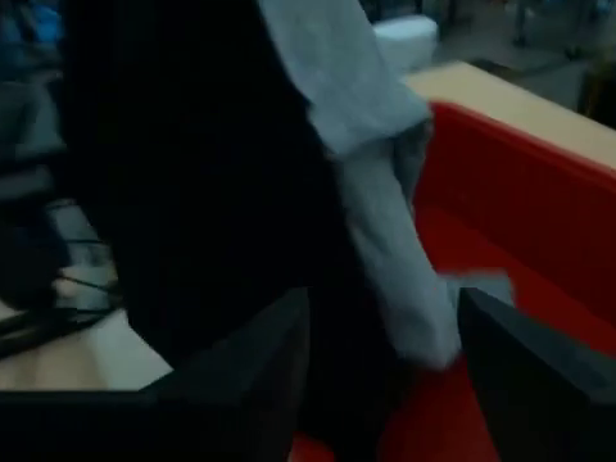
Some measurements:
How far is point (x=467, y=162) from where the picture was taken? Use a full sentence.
Relative to the camera, point (x=467, y=162) sits at a depth of 24.6 in.
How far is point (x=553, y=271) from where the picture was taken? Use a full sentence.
Relative to the camera, point (x=553, y=271) sits at a depth of 21.4 in.
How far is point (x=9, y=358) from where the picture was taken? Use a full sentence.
Relative to the camera, point (x=9, y=358) sits at a depth of 27.8 in.
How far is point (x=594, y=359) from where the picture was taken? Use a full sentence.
Relative to the camera, point (x=594, y=359) sits at a depth of 2.5 in.
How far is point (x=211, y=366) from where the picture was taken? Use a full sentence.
Relative to the camera, point (x=211, y=366) sits at a depth of 2.6 in.
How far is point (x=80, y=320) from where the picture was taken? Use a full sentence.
Relative to the camera, point (x=80, y=320) sits at a depth of 27.5 in.
